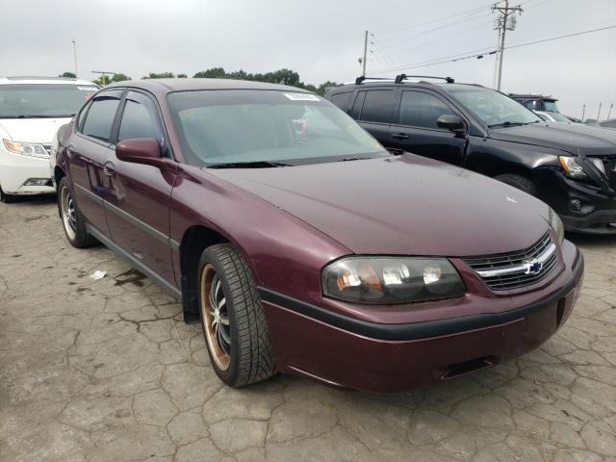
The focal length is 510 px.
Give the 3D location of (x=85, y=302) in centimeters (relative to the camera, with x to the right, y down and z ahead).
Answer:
(-154, 49, 350)

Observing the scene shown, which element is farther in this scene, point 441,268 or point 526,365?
point 526,365

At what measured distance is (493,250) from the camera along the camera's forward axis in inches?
80.6

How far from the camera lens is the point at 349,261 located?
6.21 ft

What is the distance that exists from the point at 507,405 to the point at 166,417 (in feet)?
5.17

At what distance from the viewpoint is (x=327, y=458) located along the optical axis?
2021 mm

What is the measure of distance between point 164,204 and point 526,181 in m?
3.69

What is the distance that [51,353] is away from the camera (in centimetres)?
282

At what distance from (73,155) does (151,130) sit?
148 centimetres

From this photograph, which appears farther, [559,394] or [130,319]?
[130,319]

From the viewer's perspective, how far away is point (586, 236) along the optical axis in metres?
5.33

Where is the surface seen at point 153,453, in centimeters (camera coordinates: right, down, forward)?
(-63, 90, 205)

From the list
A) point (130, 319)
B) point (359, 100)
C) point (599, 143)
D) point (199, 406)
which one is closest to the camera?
point (199, 406)

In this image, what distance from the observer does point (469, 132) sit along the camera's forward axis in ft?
17.8

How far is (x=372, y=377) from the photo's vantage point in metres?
1.89

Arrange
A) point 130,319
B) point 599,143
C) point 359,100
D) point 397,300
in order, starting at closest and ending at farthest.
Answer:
point 397,300, point 130,319, point 599,143, point 359,100

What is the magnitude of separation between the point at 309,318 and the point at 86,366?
4.75 feet

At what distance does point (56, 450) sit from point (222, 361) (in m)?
0.80

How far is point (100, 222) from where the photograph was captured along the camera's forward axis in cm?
388

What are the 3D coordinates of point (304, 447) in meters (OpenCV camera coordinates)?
(-0.01, 0.89, 2.09)

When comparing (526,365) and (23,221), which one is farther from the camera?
(23,221)

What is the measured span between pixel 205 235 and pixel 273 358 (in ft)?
2.47

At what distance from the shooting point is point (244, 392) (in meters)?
2.46
